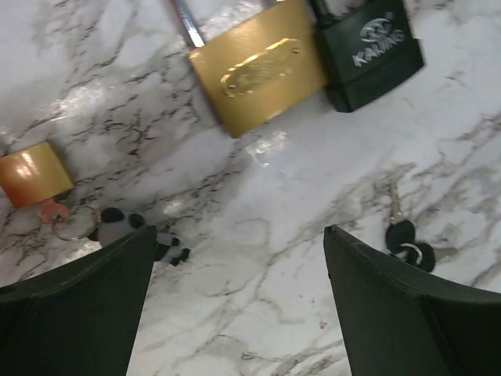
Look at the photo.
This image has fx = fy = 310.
<question>What is the remaining forward travel for the fingers to reach the key near (401, 233)?</question>
<answer>0.052 m.</answer>
<question>Is the black padlock near (369, 50) positioned to the left or right of the gripper in this frame?</question>
<answer>That's right.</answer>
<question>Is the brass padlock near (260, 68) within a radius of 0.04 m around the gripper fingertips?</question>
<answer>Nope.</answer>
<question>How far does the key near (401, 233) sit to either side of the jaws?</question>
<answer>Close to 0.127 m right.</answer>
<question>I need the approach-axis distance from the fingertips to the black padlock near (369, 50).</question>
<answer>0.083 m from the fingertips.</answer>
